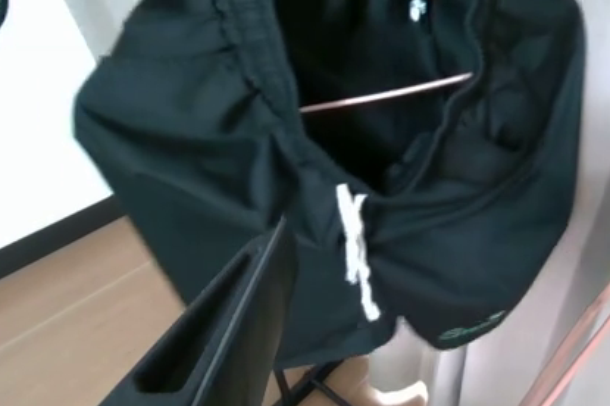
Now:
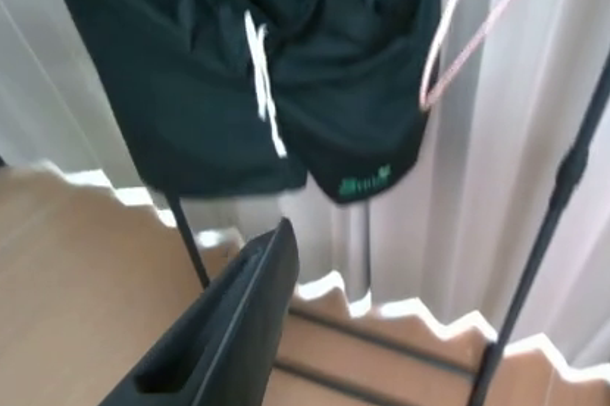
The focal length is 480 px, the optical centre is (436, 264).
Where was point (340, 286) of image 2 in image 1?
[423, 397]
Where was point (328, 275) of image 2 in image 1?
[412, 385]
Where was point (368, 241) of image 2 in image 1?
[458, 377]
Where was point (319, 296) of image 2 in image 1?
[398, 404]
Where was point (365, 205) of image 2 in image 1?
[460, 343]
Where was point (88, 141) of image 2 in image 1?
hidden
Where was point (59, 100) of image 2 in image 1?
hidden
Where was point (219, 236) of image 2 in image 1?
hidden
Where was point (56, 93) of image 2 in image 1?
hidden
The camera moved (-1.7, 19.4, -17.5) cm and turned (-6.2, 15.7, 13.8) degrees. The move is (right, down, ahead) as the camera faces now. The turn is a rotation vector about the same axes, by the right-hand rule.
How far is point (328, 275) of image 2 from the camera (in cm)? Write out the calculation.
Match in image 1: (412, 385)
Lens distortion: small
Without the rotation = (412, 385) rotated by (6.2, -15.7, -13.8) degrees = (303, 354)
Shift in y = 354 - 275 = 79 px
Pixels from centre = 354 - 264 = 90 px
Depth = (focal length · move down - pixels from centre · move ahead) / shift = (480 · 19.4 - 90 · (-17.5)) / 79 = (9312 - (-1575)) / 79 = 10887 / 79 = 137.8 cm
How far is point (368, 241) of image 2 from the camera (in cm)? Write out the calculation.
Match in image 1: (458, 377)
Lens distortion: small
Without the rotation = (458, 377) rotated by (6.2, -15.7, -13.8) degrees = (347, 332)
Shift in y = 332 - 241 = 91 px
Pixels from centre = 332 - 264 = 68 px
Depth = (focal length · move down - pixels from centre · move ahead) / shift = (480 · 19.4 - 68 · (-17.5)) / 91 = (9312 - (-1190)) / 91 = 10502 / 91 = 115.4 cm
